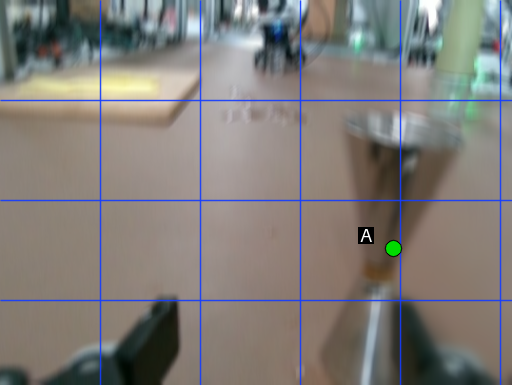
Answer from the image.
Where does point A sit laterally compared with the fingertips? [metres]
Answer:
0.047 metres right
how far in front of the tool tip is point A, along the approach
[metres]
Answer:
0.024 metres
